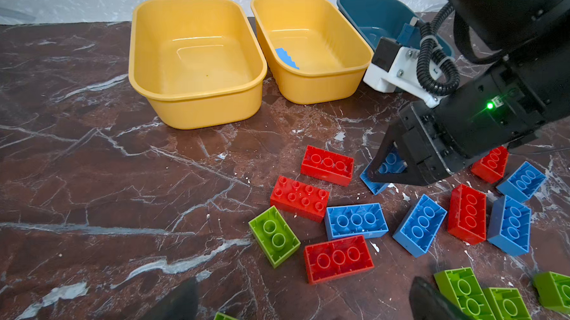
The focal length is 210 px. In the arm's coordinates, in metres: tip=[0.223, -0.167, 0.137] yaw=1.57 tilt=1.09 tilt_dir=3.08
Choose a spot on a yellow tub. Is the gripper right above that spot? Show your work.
Yellow tub: at (197, 64)
Where the gripper would land: (282, 315)
Offset right in the image ≈ -0.166 m
Offset up in the image ≈ 0.343 m
Image right, in the arm's axes = (cos(yaw), sin(yaw)) = (cos(1.57), sin(1.57)) = (0.001, 1.000)
Image up, in the arm's axes = (-sin(yaw), cos(yaw)) = (-1.000, 0.001)
Move = offset right · image right + offset up · image up = -0.166 · (0.001, 1.000) + 0.343 · (-1.000, 0.001) = (-0.343, -0.166) m
New position = tip + move = (0.223, -0.167) + (-0.343, -0.166) = (-0.120, -0.333) m
Length of the move = √((-0.343)² + (-0.166)²) = 0.381 m
Lined up (within 0.02 m)? 0.381 ≥ 0.02, so no
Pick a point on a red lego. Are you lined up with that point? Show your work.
Red lego: at (335, 259)
Where the gripper would land: (282, 315)
Offset right in the image ≈ 0.050 m
Offset up in the image ≈ 0.043 m
Image right, in the arm's axes = (cos(yaw), sin(yaw)) = (cos(1.57), sin(1.57)) = (0.001, 1.000)
Image up, in the arm's axes = (-sin(yaw), cos(yaw)) = (-1.000, 0.001)
Move = offset right · image right + offset up · image up = 0.050 · (0.001, 1.000) + 0.043 · (-1.000, 0.001) = (-0.043, 0.050) m
New position = tip + move = (0.223, -0.167) + (-0.043, 0.050) = (0.180, -0.117) m
Length of the move = √((-0.043)² + 0.050²) = 0.066 m
Lined up (within 0.02 m)? 0.066 ≥ 0.02, so no
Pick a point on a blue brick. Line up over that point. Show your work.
Blue brick: at (419, 226)
Where the gripper would land: (282, 315)
Offset right in the image ≈ 0.151 m
Offset up in the image ≈ 0.079 m
Image right, in the arm's axes = (cos(yaw), sin(yaw)) = (cos(1.57), sin(1.57)) = (0.001, 1.000)
Image up, in the arm's axes = (-sin(yaw), cos(yaw)) = (-1.000, 0.001)
Move = offset right · image right + offset up · image up = 0.151 · (0.001, 1.000) + 0.079 · (-1.000, 0.001) = (-0.079, 0.151) m
New position = tip + move = (0.223, -0.167) + (-0.079, 0.151) = (0.144, -0.016) m
Length of the move = √((-0.079)² + 0.151²) = 0.170 m
Lined up already (within 0.02 m)? 0.170 ≥ 0.02, so no
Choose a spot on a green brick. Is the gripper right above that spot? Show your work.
Green brick: at (508, 307)
Where the gripper would land: (282, 315)
Offset right in the image ≈ 0.222 m
Offset up in the image ≈ 0.005 m
Image right, in the arm's axes = (cos(yaw), sin(yaw)) = (cos(1.57), sin(1.57)) = (0.001, 1.000)
Image up, in the arm's axes = (-sin(yaw), cos(yaw)) = (-1.000, 0.001)
Move = offset right · image right + offset up · image up = 0.222 · (0.001, 1.000) + 0.005 · (-1.000, 0.001) = (-0.005, 0.222) m
New position = tip + move = (0.223, -0.167) + (-0.005, 0.222) = (0.218, 0.055) m
Length of the move = √((-0.005)² + 0.222²) = 0.222 m
Lined up (within 0.02 m)? 0.222 ≥ 0.02, so no
